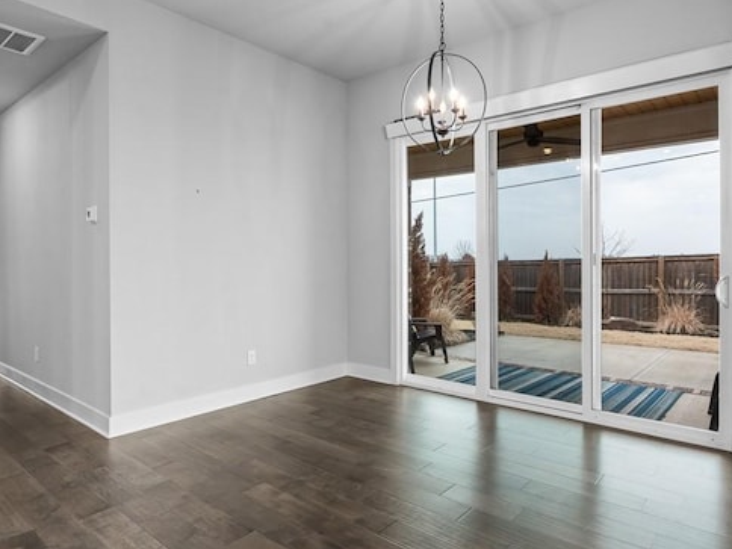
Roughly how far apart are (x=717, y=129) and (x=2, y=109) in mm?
6563

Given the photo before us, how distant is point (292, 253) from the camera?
478 centimetres

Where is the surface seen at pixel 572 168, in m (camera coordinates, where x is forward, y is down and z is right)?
(3.71, -0.81, 1.59)

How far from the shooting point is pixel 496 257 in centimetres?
416

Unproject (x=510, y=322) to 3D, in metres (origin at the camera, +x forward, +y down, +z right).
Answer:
(4.09, 0.40, 1.21)

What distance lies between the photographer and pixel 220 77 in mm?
4176

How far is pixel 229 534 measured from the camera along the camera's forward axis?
224 centimetres

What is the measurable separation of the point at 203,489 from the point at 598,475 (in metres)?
2.12

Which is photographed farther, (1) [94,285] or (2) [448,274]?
(2) [448,274]

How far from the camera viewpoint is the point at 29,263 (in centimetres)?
482

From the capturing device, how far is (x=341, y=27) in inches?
158

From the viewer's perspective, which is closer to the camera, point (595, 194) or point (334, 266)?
point (595, 194)

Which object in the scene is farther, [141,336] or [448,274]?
[448,274]

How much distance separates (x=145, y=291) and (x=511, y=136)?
3.08 meters

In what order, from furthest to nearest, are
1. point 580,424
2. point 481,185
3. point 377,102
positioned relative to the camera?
point 377,102, point 481,185, point 580,424

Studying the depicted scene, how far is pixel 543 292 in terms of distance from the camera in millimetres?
3885

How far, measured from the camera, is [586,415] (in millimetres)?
3553

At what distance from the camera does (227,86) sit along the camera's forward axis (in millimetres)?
4235

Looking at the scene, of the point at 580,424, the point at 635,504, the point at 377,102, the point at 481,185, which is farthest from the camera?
the point at 377,102

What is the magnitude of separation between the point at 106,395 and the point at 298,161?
8.21 ft

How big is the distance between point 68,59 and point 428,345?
380cm

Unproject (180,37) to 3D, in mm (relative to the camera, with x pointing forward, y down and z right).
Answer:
(3929, -1808, -1393)

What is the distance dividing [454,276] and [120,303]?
2669mm
